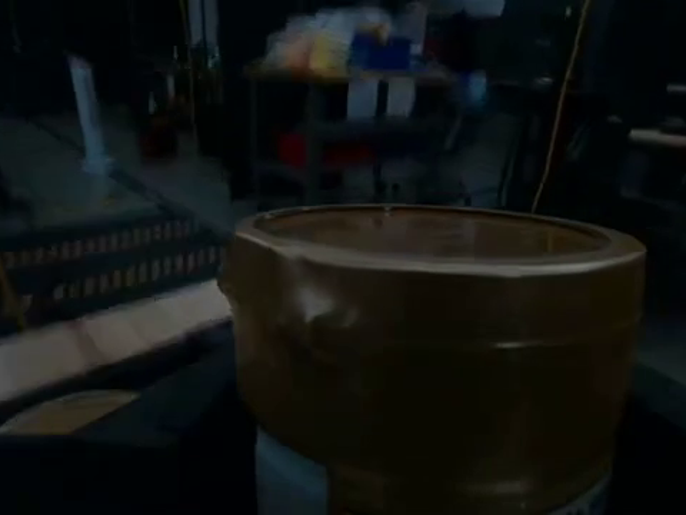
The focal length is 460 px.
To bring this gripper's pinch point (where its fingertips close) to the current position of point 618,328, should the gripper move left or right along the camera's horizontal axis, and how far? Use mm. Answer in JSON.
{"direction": "right", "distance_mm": 22}

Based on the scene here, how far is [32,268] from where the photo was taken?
2411mm

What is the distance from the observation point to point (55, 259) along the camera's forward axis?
8.235ft

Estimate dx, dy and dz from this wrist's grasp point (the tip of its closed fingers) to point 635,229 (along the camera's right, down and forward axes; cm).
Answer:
(132.7, -14.7, 194.8)

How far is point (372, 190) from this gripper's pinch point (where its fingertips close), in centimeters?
347.1

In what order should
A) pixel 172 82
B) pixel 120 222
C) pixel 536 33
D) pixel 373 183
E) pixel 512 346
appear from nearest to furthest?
1. pixel 512 346
2. pixel 536 33
3. pixel 120 222
4. pixel 373 183
5. pixel 172 82

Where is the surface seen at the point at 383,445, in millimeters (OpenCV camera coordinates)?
(5, 24, 59)

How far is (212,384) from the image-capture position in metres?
0.07

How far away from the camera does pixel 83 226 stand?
294.7 centimetres

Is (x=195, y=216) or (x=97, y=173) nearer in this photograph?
(x=195, y=216)

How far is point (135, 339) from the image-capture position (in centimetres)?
40.5

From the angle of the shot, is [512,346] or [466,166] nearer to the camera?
[512,346]

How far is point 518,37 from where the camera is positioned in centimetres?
267.9

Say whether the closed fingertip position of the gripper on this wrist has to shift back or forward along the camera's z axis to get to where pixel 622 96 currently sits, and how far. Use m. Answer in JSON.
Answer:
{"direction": "forward", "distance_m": 2.068}

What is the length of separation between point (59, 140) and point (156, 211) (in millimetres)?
2052

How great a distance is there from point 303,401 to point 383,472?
0.046ft

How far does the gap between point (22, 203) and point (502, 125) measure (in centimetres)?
332.1

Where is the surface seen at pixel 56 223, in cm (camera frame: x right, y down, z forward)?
(-179.7, -21.1, 297.5)

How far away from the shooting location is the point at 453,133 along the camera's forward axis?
343.5 cm

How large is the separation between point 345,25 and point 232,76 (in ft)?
2.56

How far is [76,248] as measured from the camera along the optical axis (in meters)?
2.65

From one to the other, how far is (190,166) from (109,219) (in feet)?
4.48

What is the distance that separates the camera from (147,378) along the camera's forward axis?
1.142ft

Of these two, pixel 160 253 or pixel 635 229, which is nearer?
pixel 635 229

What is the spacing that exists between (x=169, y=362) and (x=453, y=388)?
1.123 feet

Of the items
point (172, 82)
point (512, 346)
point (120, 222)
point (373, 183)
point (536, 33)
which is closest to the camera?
point (512, 346)

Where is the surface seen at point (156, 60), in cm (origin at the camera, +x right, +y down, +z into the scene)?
(-162.9, -172.1, 411.6)
